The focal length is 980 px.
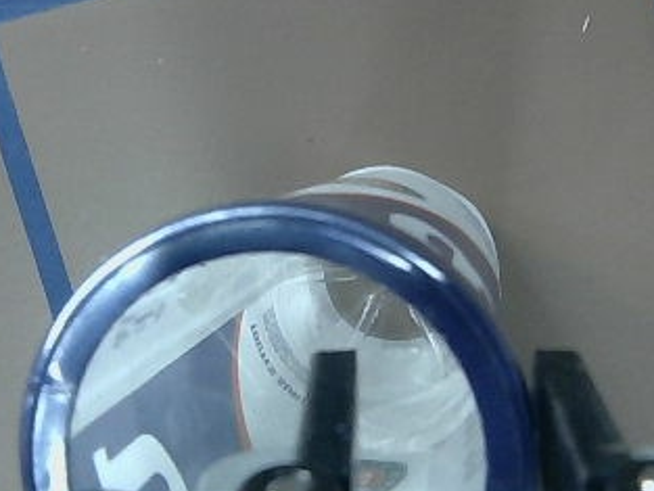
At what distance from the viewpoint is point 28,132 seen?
356 millimetres

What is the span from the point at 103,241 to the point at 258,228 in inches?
8.25

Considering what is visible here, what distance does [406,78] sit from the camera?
0.35 meters

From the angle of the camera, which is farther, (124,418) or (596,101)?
(596,101)

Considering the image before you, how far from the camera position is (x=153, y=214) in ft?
1.18

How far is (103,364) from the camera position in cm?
18.7

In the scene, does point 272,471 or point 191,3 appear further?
point 191,3

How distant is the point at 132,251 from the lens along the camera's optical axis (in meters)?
0.17

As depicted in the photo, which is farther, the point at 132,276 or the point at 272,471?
the point at 132,276

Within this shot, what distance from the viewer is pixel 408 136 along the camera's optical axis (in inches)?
13.78

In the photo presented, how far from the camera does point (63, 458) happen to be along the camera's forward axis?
0.609 feet

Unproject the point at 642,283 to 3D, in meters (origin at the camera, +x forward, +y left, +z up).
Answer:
(0.355, -0.116, -0.014)

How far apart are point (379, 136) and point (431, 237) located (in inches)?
4.48

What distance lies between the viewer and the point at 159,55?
0.35 m

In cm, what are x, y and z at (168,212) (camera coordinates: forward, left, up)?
(35.9, 5.8, 1.2)

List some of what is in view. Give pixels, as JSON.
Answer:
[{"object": "tube", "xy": [176, 383]}]

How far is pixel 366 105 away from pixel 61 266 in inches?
4.96

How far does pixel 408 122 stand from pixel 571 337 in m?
0.10
